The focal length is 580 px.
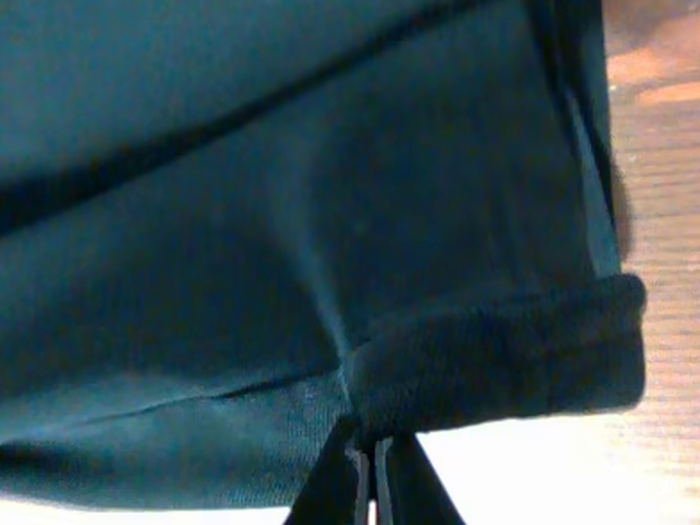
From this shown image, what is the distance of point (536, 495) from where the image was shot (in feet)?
0.782

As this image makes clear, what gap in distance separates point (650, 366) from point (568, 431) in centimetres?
4.1

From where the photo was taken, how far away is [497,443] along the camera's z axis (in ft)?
0.766

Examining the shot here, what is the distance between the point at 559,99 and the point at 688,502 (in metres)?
0.164

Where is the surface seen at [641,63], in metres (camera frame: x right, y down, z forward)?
(0.090, -0.061, 0.172)

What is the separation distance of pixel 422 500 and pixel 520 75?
14.5 centimetres

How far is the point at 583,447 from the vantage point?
22.4cm

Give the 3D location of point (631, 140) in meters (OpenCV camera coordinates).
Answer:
(0.090, -0.039, 0.181)

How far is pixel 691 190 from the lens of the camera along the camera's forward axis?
18.1 cm

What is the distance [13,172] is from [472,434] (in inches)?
7.90

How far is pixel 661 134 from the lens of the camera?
178mm

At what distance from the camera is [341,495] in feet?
0.229

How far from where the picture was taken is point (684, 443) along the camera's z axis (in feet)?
0.699

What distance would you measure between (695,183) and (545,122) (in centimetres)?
5.2

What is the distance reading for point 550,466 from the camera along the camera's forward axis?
23.2 centimetres

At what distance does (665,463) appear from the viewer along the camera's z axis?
0.715 ft

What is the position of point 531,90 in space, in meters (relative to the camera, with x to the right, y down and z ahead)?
(0.057, -0.054, 0.178)

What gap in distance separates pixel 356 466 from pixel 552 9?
0.150m
